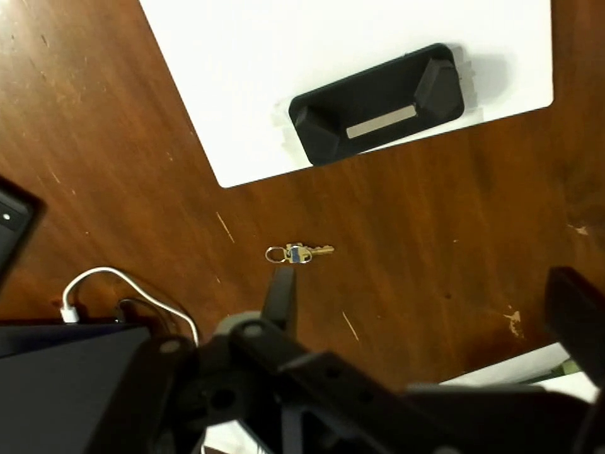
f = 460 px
Q1. Can you see whether the spot at [387, 375] or the spot at [234, 161] is farther from the camera?
A1. spot at [387, 375]

Q2. Tell me the distance from the viewpoint to the spot at [337, 174]. Answer in centimetres. Roughly is fine. Number only.
A2. 43

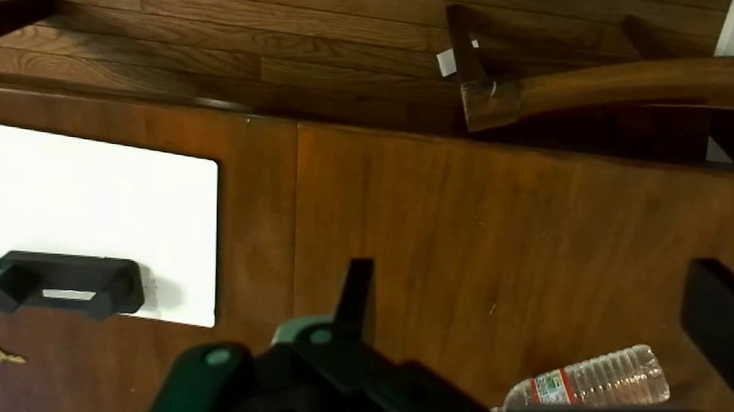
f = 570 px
Q3. Tell me the distance from the viewpoint to the spot at [613, 232]. Answer in centimetres. Roughly is fine. Number only.
A3. 58

